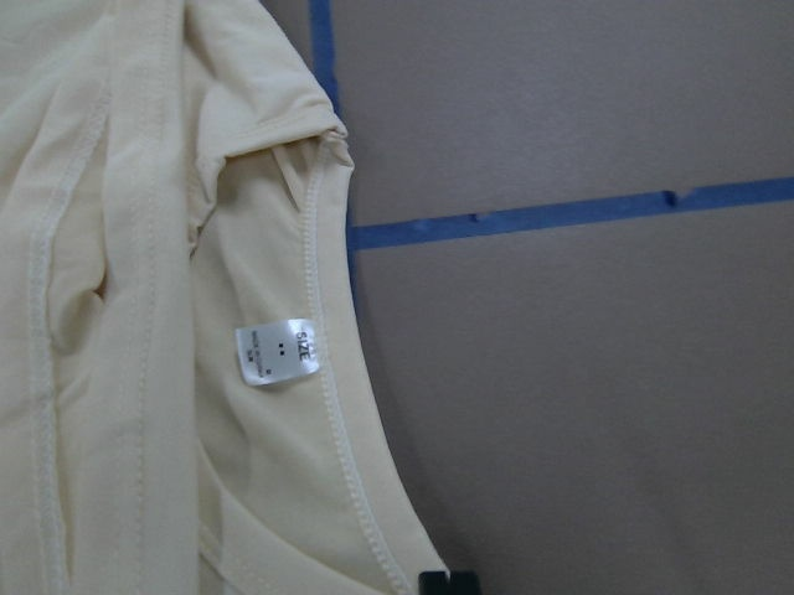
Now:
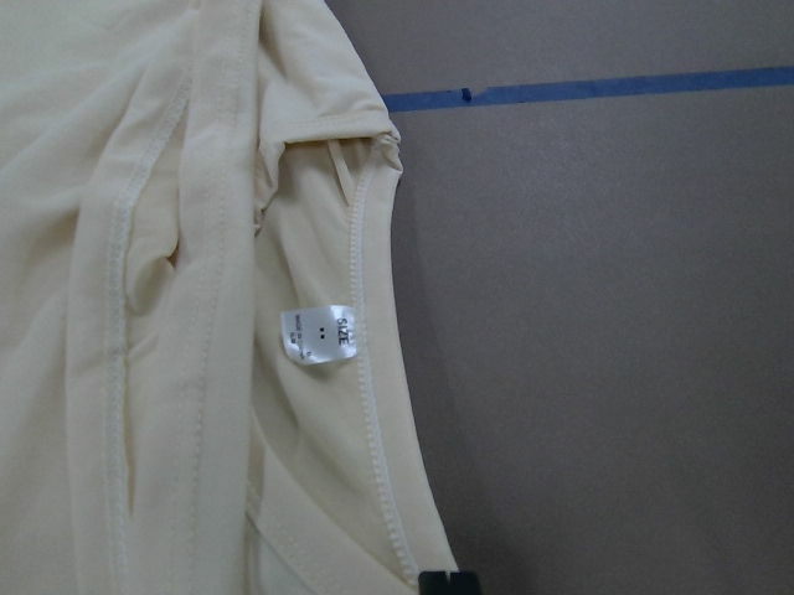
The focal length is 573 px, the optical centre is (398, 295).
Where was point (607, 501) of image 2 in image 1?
out of view
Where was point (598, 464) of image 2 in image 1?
out of view
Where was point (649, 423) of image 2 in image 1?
out of view
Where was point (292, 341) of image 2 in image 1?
moved
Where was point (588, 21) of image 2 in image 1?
[734, 100]
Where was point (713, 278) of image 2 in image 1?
out of view
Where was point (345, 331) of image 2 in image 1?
moved
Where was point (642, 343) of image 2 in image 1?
out of view
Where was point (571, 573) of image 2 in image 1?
out of view
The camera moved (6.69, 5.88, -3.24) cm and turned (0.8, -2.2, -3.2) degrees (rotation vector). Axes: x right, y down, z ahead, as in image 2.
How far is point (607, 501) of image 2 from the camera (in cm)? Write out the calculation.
Match in image 1: out of view, so can't triangulate
Depth by eye: about 19.0 cm
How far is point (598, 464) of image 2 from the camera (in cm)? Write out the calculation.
Match in image 1: out of view, so can't triangulate
Depth by eye: about 19.5 cm
